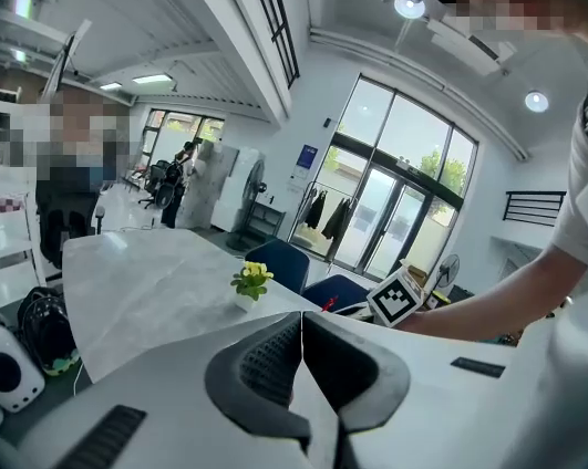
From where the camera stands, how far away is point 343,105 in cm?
331.3

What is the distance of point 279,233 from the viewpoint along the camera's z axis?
4.004 meters

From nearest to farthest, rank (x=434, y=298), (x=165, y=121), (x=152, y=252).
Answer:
(x=152, y=252), (x=434, y=298), (x=165, y=121)

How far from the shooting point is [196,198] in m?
3.652

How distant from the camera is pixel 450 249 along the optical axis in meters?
3.485

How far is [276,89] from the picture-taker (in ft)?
8.203

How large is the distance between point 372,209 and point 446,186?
2.331 meters

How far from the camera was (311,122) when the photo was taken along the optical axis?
3.486 metres

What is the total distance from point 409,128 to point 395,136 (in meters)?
0.501

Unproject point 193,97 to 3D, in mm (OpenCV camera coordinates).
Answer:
(-3012, -3990, 3673)

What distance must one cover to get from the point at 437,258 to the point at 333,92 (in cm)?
522.9

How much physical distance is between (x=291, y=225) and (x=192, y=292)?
3473 mm

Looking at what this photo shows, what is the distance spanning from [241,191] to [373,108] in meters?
3.922

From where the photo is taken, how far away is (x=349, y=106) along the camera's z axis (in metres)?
3.507

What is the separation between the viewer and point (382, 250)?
13.343 ft

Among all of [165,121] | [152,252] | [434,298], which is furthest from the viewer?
[165,121]

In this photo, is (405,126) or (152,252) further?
(405,126)

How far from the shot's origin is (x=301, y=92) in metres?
3.378

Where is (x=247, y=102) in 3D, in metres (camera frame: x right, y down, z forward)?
(-1.174, -3.242, 3.400)

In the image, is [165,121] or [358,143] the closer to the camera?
[358,143]

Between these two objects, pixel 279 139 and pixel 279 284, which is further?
pixel 279 139

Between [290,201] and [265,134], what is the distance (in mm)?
1796

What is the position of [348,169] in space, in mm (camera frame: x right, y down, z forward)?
(1323, -1593, 3816)
